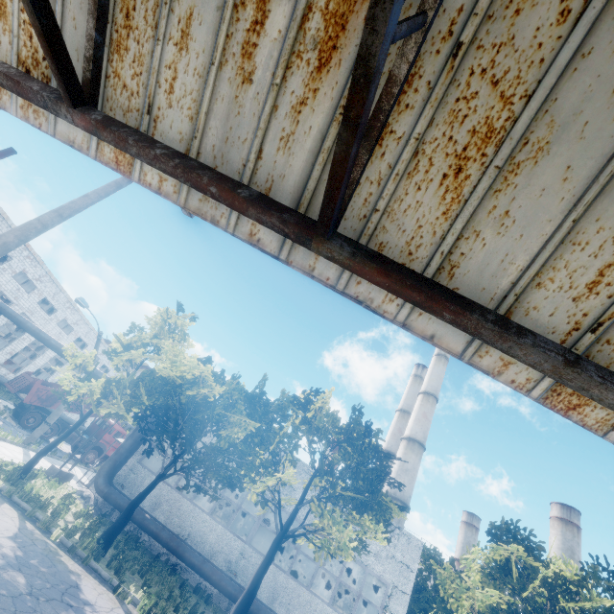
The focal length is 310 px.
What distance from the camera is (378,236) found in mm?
1340

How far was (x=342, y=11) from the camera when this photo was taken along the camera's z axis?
1.17 meters

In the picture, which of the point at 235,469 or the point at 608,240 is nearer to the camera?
the point at 608,240

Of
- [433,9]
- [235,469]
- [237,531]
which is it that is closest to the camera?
[433,9]

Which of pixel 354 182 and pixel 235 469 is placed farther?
pixel 235 469

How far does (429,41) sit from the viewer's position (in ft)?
3.62

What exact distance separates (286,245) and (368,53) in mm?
826

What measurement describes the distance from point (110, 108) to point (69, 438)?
32198mm

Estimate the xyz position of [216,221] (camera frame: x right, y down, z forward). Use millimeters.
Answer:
(-469, -444, 1587)

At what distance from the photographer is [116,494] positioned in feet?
52.0

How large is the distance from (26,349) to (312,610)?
6075 centimetres

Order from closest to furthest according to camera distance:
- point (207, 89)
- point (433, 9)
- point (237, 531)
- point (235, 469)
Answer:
point (433, 9), point (207, 89), point (235, 469), point (237, 531)

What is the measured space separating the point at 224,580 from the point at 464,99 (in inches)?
780

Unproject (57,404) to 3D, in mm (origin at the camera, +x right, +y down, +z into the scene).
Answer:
(-19868, 7741, 24406)

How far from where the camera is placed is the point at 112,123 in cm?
153

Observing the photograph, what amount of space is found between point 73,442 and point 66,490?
12.7 metres

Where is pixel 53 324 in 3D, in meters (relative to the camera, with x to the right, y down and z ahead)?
(-31.07, 2.17, 37.59)

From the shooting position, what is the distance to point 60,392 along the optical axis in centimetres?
1411

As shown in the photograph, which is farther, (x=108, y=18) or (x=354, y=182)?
(x=108, y=18)

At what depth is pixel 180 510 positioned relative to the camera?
692 inches

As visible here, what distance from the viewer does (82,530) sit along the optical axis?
41.5 ft

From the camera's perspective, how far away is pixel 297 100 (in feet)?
4.27

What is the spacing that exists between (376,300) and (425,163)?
593 millimetres
